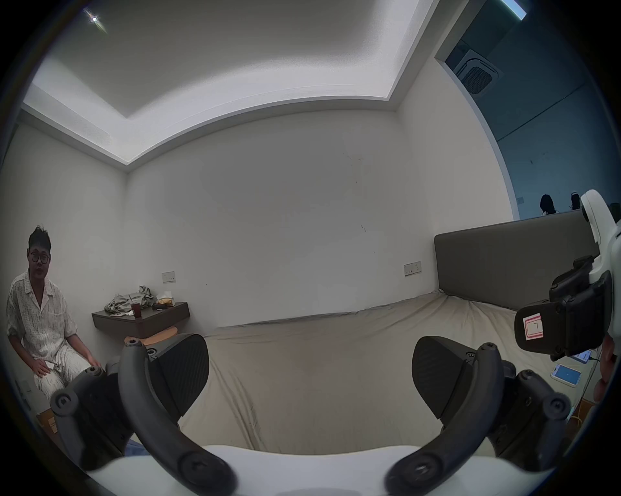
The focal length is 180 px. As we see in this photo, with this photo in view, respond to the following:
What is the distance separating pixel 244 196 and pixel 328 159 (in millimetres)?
779

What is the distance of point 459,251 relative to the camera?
3.535ft

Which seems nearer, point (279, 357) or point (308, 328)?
point (279, 357)

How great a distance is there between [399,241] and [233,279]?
1416 mm

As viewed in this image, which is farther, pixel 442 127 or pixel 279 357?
pixel 442 127

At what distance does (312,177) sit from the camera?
1449mm

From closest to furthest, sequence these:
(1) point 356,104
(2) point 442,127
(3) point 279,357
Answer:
(3) point 279,357 → (2) point 442,127 → (1) point 356,104

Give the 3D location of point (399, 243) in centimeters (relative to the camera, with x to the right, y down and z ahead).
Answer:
(74.3, -4.3, 143.7)

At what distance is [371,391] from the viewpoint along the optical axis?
49.8cm

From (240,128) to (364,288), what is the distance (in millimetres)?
1867

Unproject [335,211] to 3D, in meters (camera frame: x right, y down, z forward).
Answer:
(0.199, -0.299, 1.440)

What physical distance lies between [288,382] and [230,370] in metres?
0.323

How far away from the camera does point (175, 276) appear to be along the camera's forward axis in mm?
1405

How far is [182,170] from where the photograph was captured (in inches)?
56.66

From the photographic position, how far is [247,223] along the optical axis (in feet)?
4.684

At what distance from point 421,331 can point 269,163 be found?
5.417ft

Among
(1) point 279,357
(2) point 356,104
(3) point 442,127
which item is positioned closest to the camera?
(1) point 279,357

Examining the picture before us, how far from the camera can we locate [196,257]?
4.635 feet

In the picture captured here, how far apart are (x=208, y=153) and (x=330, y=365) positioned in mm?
1947

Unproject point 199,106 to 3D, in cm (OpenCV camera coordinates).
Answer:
(-117.6, -151.2, 131.4)

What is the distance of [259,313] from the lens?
1405 millimetres

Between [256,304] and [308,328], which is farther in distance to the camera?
[256,304]

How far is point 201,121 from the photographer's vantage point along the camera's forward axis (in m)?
1.381
